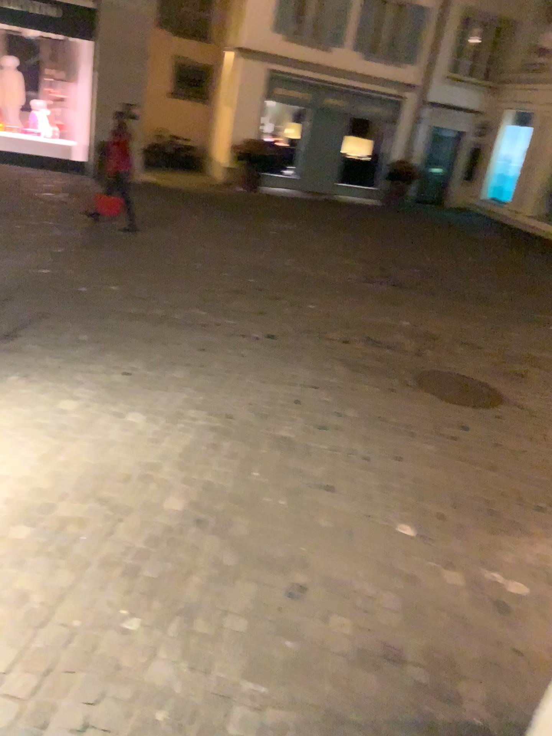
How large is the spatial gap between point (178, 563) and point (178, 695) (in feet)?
2.12

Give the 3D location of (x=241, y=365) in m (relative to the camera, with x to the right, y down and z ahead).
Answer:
(-0.26, 0.04, 4.78)

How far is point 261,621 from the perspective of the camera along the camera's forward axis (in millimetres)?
2342

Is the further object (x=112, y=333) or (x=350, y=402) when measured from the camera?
(x=112, y=333)

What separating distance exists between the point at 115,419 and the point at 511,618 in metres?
2.31

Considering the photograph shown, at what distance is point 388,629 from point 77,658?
1171 millimetres

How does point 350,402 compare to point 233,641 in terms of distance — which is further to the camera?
point 350,402

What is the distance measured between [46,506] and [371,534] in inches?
60.4

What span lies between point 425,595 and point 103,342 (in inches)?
120

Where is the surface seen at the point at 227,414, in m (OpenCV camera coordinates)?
(-0.31, 0.35, 3.97)

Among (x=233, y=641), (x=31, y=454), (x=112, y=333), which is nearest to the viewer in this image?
(x=233, y=641)

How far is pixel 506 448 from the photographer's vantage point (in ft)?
13.9

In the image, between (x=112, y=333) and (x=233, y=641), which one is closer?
(x=233, y=641)

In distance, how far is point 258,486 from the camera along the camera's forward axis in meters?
3.24

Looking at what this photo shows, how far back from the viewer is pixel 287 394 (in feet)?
14.5

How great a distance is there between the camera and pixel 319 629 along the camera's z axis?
2354 mm

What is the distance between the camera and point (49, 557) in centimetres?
244

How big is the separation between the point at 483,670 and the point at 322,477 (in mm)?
1363

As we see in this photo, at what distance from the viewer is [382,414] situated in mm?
4395

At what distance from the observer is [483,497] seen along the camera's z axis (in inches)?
139

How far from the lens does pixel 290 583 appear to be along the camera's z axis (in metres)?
2.57

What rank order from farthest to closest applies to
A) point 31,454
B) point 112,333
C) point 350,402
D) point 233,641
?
point 112,333 > point 350,402 > point 31,454 > point 233,641

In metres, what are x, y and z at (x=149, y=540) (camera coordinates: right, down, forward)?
(-0.55, 0.79, 2.66)
